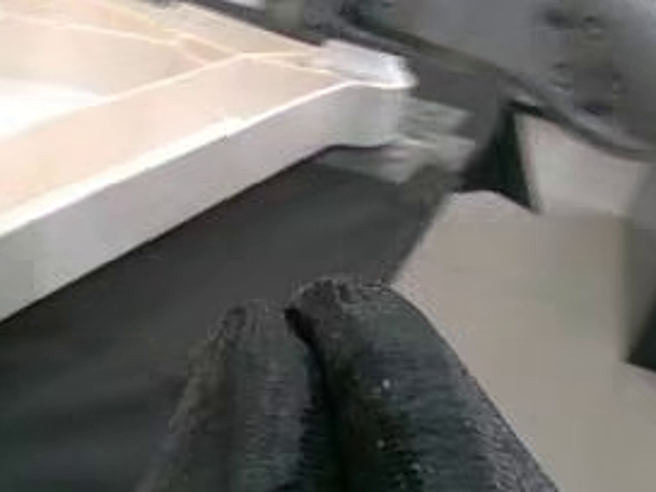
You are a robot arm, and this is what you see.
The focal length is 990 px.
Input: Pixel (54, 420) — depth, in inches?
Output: 10.4 in or so.
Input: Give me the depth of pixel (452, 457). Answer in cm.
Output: Approximately 6.7 cm.
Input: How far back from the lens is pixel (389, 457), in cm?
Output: I'd estimate 6.8 cm.
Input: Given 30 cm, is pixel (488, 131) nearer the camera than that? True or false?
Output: False
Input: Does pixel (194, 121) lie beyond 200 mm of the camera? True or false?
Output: True
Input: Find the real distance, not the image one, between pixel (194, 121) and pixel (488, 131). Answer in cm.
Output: I'd say 24.5 cm.
